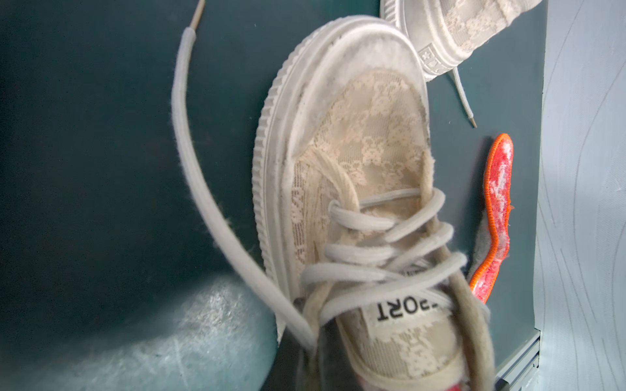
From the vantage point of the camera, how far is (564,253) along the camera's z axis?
17.30 inches

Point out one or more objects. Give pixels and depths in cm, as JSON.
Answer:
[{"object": "loose red insole", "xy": [498, 203], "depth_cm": 29.2}]

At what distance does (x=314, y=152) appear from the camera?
0.11 metres

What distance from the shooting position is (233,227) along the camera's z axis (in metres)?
0.12

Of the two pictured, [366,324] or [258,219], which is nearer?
[366,324]

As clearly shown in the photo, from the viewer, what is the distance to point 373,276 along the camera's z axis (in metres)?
0.08

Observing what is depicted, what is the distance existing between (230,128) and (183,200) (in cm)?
4.3

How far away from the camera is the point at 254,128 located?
12.5 cm

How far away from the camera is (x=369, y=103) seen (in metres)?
0.12

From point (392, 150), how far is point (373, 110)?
0.02m

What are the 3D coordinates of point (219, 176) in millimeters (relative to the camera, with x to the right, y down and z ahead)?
(-49, -7, 117)

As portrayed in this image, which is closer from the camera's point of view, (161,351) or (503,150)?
(161,351)

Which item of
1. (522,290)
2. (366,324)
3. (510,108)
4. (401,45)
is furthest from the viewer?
(522,290)

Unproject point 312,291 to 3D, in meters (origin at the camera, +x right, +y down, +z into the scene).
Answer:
(0.001, 0.037, 0.086)

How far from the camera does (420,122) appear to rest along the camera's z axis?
0.13 meters

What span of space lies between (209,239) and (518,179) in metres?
0.48

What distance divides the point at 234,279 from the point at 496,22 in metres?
0.23

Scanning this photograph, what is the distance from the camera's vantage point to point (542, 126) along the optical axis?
0.44 metres
